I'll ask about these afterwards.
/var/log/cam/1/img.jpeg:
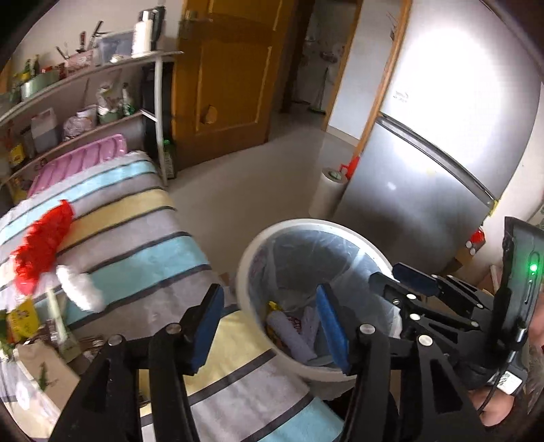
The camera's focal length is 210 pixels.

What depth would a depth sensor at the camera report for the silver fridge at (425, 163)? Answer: 47.2 cm
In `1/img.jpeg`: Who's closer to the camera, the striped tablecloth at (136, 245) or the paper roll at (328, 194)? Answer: the striped tablecloth
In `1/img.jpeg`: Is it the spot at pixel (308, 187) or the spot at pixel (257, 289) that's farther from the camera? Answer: the spot at pixel (308, 187)
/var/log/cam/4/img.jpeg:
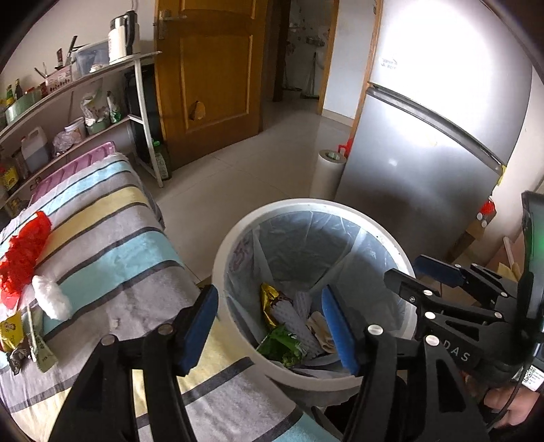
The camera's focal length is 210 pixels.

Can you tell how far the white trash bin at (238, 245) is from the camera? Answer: 24.6 cm
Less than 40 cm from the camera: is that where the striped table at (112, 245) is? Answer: yes
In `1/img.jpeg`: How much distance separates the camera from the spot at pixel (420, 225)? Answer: 56.7 cm
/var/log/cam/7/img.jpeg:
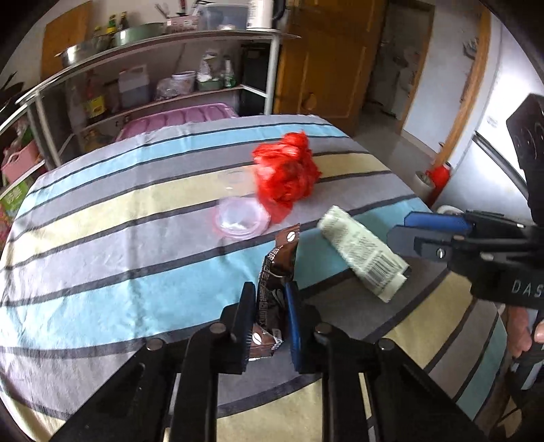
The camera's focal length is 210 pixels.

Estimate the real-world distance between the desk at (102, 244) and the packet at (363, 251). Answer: 21.3 cm
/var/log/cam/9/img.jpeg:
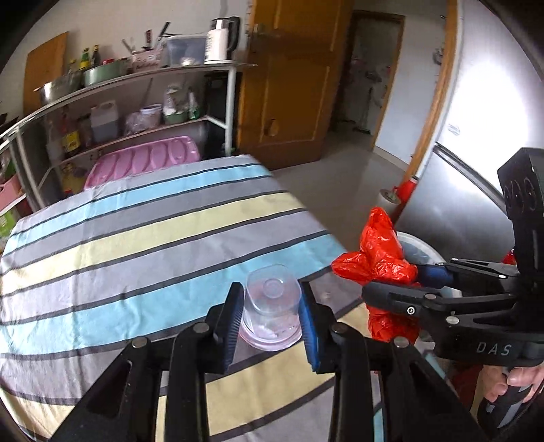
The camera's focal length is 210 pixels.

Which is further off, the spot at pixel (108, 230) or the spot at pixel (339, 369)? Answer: the spot at pixel (108, 230)
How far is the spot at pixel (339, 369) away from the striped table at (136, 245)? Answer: 24.9 cm
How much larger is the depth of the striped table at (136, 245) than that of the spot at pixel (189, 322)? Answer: 5.2 cm
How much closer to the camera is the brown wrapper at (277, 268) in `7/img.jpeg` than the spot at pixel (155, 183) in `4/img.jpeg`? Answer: 92.7 cm
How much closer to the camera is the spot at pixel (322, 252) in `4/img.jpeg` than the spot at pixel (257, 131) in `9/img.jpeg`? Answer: 81.6 cm
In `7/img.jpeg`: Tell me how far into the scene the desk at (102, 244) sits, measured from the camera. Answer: 13.8 cm
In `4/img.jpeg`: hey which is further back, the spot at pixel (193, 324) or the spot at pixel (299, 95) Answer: the spot at pixel (299, 95)
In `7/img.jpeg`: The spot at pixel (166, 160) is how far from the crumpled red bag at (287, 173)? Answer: 15.9 cm
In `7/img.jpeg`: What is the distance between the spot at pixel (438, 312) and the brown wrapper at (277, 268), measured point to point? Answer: 14.9 cm
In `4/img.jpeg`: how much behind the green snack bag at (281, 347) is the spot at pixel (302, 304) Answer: 9.2 cm
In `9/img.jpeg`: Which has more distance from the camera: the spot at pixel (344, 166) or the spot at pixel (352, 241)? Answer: the spot at pixel (344, 166)
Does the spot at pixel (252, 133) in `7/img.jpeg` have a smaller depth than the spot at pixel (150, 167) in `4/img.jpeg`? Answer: yes
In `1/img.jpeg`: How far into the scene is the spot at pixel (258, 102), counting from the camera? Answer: 126.6 cm
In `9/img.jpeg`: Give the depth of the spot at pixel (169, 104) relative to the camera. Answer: 85.9 cm
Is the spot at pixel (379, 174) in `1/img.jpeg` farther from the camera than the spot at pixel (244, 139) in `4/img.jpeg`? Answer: no
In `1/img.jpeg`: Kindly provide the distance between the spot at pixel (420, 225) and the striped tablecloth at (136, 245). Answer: 74.8 cm
